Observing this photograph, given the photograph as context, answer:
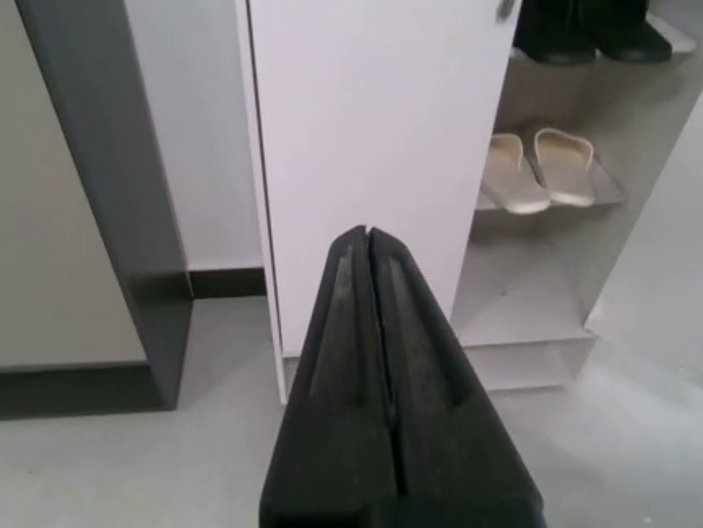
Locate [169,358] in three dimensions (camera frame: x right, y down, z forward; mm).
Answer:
(-305, 157, 863)

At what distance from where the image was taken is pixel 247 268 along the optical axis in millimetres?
1034

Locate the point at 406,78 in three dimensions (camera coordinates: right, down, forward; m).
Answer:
(0.054, -0.186, 0.531)

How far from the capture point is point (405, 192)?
24.37 inches

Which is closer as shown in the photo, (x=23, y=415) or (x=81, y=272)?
(x=81, y=272)

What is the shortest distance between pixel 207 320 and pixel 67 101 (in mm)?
572

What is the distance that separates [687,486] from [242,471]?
67.5 centimetres

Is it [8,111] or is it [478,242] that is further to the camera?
[478,242]

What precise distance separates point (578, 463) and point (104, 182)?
79.7 cm

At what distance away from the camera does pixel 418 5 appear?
0.489 m

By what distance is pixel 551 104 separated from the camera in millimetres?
853

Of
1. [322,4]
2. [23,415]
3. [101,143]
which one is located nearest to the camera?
[322,4]

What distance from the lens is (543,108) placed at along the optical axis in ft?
2.796

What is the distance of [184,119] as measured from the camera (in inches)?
32.49

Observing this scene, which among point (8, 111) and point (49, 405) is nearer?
point (8, 111)

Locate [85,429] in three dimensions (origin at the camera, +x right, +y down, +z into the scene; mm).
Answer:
(-435, 270, 830)

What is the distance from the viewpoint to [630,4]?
62.7cm

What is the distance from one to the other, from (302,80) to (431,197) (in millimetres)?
205

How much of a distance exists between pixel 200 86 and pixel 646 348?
0.765 metres

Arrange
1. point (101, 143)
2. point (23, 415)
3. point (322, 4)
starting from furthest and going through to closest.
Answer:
point (23, 415) > point (101, 143) > point (322, 4)

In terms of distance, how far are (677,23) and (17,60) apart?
2.337 ft

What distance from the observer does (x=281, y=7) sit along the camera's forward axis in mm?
476

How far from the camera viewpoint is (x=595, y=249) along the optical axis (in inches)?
31.85
